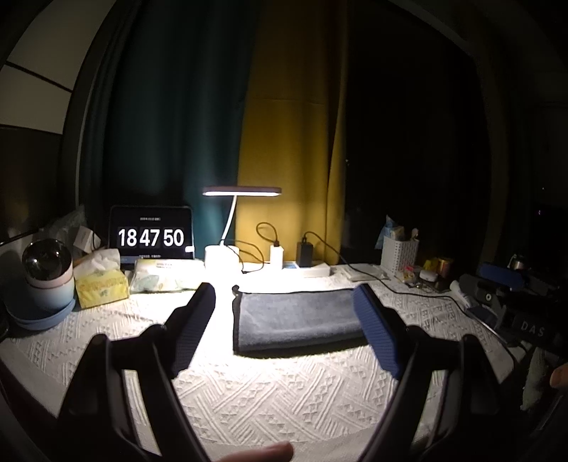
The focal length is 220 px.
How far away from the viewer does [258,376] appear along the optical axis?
0.247 m

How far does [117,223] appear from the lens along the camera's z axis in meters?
0.466

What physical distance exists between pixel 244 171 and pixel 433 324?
1.999 feet

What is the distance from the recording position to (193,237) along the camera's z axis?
59.3cm

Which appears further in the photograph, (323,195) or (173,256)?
(323,195)

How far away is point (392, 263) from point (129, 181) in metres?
0.859

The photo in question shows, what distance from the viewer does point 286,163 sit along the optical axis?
0.584 metres

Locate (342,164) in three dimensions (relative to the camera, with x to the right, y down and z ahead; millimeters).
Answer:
(167, -187, 585)

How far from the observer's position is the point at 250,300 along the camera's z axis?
1.464ft

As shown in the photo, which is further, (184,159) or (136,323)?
(184,159)

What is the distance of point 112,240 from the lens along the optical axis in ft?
1.468

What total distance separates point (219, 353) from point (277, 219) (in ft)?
1.384

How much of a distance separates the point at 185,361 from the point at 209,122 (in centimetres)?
59.9

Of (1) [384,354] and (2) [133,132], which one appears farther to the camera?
(2) [133,132]

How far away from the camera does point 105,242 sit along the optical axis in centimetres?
45.0

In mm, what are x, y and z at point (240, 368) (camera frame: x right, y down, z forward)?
(-61, 194, 258)

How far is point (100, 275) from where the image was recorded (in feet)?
1.026

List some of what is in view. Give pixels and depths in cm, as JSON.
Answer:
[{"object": "grey towel", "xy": [298, 320], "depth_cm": 38.2}, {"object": "lit desk lamp", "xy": [242, 191], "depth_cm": 40.1}, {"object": "white textured tablecloth", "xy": [269, 391], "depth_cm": 22.3}, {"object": "clock display", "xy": [152, 234], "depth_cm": 51.3}, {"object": "power strip", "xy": [313, 272], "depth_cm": 61.2}]
